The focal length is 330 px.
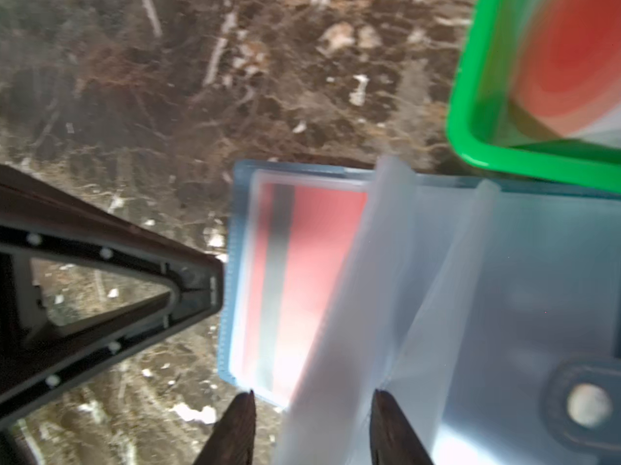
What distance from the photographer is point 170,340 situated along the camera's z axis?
19.5 cm

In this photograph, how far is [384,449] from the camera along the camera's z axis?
0.076 metres

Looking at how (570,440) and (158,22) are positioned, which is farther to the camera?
(158,22)

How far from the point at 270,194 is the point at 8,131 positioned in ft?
0.987

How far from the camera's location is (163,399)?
198mm

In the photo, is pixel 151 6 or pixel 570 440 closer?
pixel 570 440

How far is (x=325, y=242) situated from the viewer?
147mm

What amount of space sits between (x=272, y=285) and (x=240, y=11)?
0.135 meters

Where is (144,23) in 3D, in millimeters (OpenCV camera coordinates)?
(-107, -126, 206)

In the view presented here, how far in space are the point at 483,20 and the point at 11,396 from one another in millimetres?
146

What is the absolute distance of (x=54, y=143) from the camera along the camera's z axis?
0.846 feet

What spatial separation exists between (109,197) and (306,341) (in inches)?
6.65

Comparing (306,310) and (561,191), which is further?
(306,310)

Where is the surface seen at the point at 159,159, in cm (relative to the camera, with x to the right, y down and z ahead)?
(-9.3, -4.2, 20.0)

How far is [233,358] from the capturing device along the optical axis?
17.2cm

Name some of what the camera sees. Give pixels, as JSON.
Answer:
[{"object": "raised clear sleeves", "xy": [351, 303]}]

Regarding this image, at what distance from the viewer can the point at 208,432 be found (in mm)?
181

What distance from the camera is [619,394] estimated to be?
3.71 inches
